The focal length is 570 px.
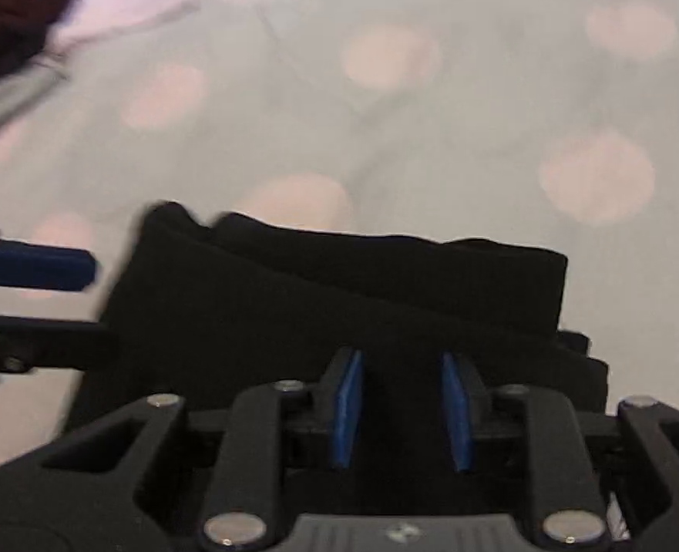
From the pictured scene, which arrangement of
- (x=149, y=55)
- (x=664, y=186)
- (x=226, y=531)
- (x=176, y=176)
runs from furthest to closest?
(x=149, y=55), (x=176, y=176), (x=664, y=186), (x=226, y=531)

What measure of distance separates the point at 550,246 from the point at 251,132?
210 millimetres

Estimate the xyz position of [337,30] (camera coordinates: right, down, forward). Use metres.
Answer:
(-0.004, -0.186, 0.411)

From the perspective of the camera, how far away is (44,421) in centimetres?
31.8

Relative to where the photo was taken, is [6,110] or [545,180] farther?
[6,110]

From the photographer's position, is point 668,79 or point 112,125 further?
point 112,125

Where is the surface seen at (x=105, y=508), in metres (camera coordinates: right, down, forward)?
(-0.029, 0.028, 0.062)

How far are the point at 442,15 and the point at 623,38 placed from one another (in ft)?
0.449

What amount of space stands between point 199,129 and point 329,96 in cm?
9.6

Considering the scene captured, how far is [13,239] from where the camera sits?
0.393m

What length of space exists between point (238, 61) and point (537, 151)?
9.37 inches

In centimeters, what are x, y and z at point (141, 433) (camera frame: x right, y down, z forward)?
(-3.0, 2.4, 8.1)

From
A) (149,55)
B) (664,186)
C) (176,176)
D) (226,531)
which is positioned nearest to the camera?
(226,531)

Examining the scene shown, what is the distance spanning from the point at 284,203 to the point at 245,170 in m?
0.041

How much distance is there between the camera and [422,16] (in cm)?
39.9

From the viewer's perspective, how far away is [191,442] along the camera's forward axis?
3.52 inches

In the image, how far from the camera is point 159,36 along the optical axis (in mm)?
462

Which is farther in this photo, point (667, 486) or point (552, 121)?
point (552, 121)

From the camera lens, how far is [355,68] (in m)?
0.387

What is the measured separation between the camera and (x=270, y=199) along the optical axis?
348mm

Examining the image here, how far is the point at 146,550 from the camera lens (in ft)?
0.184

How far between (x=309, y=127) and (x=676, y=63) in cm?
25.9

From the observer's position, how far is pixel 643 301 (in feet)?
0.873
